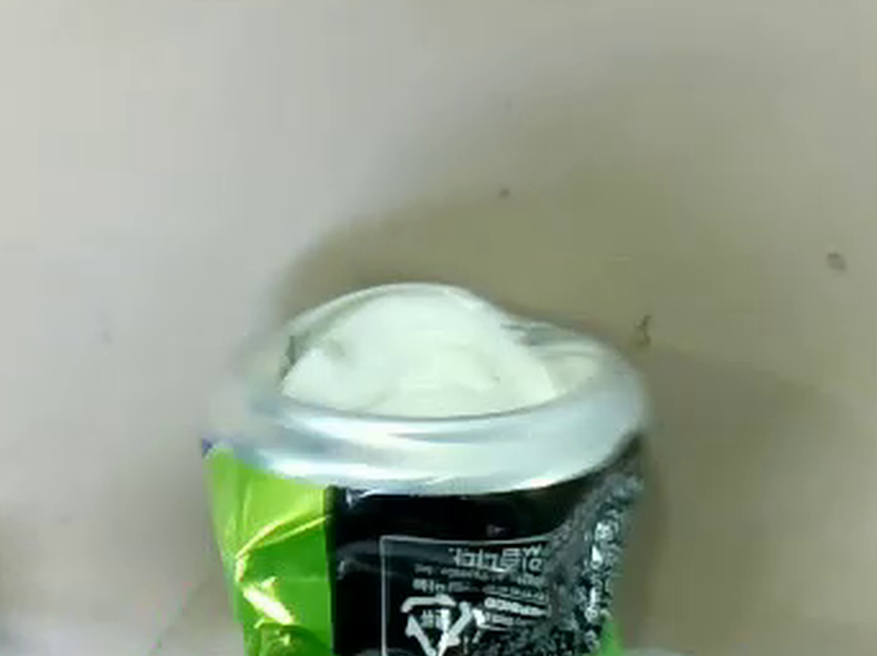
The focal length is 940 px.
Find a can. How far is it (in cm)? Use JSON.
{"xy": [421, 562], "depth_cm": 10.9}
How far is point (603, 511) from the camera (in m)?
0.12
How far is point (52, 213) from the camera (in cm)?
14.1
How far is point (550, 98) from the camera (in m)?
0.13
